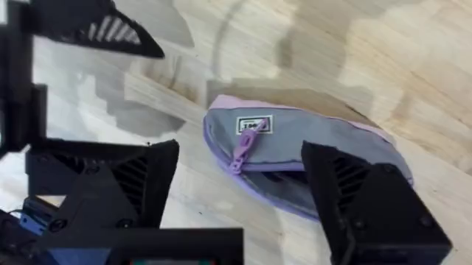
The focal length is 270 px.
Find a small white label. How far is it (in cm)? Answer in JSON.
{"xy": [248, 122], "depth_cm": 29.0}
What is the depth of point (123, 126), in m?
0.376
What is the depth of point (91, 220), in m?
0.106
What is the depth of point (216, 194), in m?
0.391
